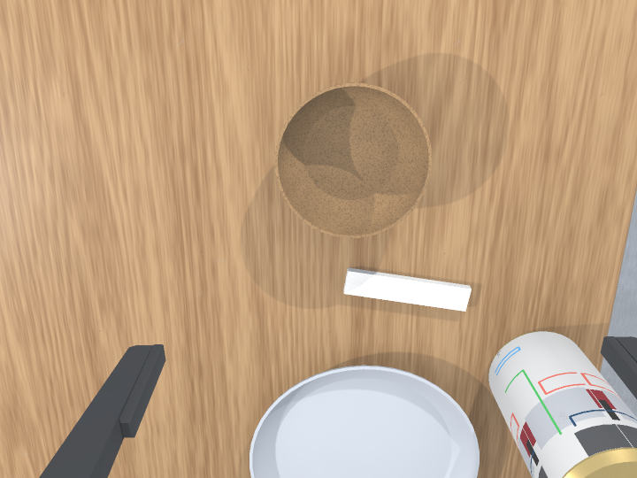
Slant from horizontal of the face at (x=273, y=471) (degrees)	23
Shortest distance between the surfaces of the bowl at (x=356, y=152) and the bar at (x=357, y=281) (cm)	3.8
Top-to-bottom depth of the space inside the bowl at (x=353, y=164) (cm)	2.9
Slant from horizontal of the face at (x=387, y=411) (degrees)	0
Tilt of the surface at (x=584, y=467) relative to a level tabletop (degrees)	46
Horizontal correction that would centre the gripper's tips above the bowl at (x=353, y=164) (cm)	0.4
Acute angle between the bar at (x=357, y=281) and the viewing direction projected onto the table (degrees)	84
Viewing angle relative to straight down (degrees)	20
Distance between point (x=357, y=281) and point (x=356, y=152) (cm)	8.4
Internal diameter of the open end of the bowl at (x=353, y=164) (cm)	8.3
